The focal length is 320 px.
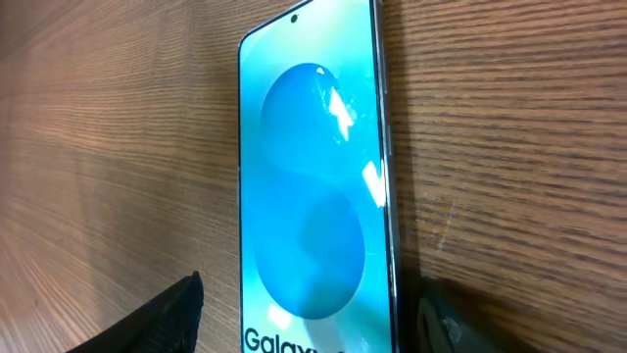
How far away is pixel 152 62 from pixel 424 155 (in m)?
0.191

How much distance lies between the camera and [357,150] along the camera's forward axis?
0.104m

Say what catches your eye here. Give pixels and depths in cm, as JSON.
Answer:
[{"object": "phone", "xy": [313, 196], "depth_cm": 11.3}]

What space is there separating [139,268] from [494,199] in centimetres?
19.9

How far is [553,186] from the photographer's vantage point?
0.272 ft

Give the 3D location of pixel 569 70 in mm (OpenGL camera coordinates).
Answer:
(68, 28, -83)

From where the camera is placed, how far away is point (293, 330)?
114 mm

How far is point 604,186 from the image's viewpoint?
0.077 m

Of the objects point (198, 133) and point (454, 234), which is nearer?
point (454, 234)

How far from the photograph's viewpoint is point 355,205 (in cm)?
10.3

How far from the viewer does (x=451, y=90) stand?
100mm

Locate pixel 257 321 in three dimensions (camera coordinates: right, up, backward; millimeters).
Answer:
(-21, -58, -126)

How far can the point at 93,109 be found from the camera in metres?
0.259

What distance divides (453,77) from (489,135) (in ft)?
0.071

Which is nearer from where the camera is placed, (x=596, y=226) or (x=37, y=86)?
(x=596, y=226)

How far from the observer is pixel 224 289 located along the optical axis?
151 mm

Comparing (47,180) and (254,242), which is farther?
(47,180)

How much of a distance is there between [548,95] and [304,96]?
75mm
